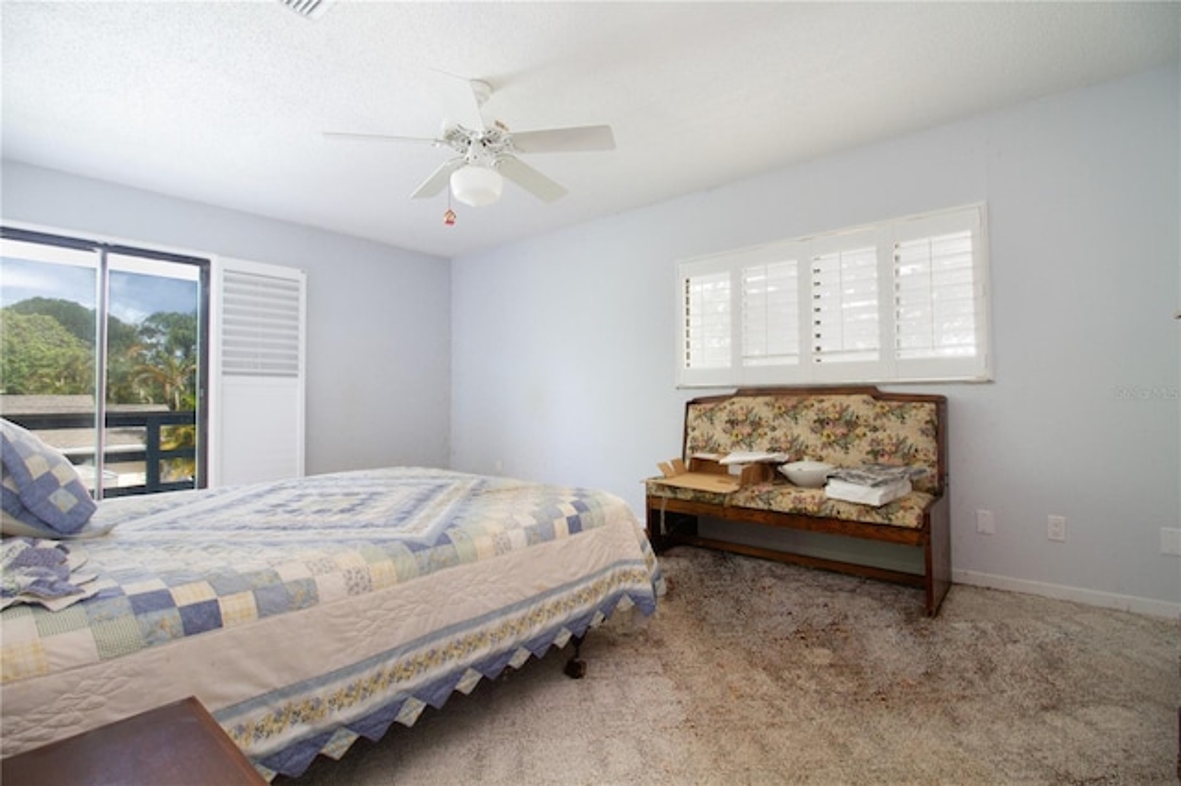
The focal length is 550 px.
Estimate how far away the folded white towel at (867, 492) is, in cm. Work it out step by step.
Edges: (824, 492), (910, 492)
Actual size ≈ 39.1 cm
Size in pixels = 910 - 824 = 86 px
Depth = focal length * actual size / size in pixels = 550 * 39.1 / 86 = 250.1 cm
